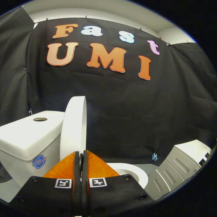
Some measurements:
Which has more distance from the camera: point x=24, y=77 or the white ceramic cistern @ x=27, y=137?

It's point x=24, y=77.

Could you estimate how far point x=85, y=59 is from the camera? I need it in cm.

Estimated at 89.0 cm.

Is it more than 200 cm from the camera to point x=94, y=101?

Nope

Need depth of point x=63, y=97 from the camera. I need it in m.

The depth is 0.935 m.

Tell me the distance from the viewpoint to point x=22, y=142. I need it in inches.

About 4.8 in from the camera.

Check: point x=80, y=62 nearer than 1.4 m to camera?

Yep

